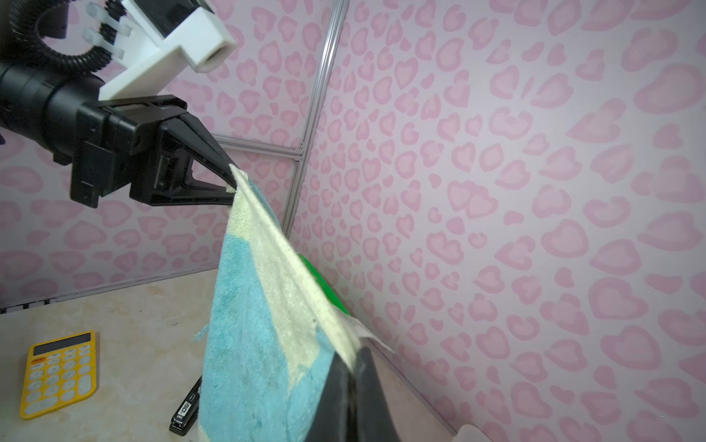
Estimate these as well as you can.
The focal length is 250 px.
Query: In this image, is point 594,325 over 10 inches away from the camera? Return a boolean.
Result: True
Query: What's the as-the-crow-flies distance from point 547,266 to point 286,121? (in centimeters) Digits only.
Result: 82.4
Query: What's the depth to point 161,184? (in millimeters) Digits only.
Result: 194
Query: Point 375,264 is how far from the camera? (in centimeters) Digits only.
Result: 77.8
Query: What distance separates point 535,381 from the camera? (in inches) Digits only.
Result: 20.6
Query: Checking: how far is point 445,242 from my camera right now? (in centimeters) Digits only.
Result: 63.6
